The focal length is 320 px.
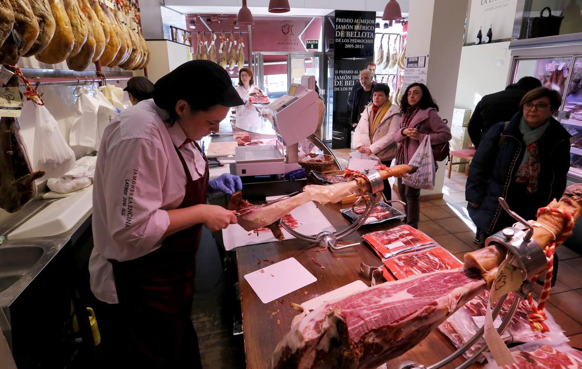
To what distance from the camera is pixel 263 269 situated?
1556 mm

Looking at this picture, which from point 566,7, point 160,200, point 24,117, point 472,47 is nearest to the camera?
point 160,200

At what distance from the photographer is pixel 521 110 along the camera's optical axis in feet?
8.29

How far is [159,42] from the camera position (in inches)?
191

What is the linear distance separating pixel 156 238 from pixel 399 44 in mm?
8930

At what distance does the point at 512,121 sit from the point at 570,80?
1.91 m

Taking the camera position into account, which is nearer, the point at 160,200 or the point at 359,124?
the point at 160,200

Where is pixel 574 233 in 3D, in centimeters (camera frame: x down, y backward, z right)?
(52, -342, 302)

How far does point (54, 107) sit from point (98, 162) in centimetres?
175

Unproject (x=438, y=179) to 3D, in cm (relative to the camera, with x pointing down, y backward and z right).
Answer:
(-7, -485, 223)

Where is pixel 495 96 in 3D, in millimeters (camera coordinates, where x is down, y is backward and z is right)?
(-980, -3572, 2274)

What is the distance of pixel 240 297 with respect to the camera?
1.37 m

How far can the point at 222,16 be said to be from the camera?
312 inches

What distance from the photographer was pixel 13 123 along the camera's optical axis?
4.78 feet

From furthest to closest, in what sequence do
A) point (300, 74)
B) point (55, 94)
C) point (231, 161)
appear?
point (300, 74)
point (231, 161)
point (55, 94)

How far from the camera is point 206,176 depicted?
162 cm

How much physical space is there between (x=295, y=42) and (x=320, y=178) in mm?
7032

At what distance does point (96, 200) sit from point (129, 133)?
38 cm

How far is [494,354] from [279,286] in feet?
2.75

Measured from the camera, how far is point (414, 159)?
10.6 feet

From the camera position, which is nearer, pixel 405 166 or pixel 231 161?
pixel 405 166

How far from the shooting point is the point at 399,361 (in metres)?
1.06

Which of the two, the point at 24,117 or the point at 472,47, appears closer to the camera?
the point at 24,117
